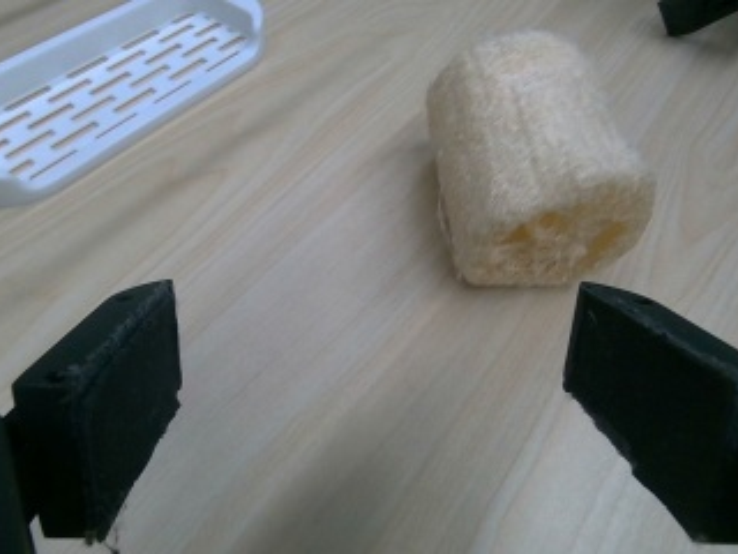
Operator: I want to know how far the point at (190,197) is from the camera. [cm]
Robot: roughly 19.8 cm
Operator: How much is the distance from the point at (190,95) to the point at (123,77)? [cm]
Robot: roughly 3.8 cm
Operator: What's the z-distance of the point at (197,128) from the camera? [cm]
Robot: roughly 22.0 cm
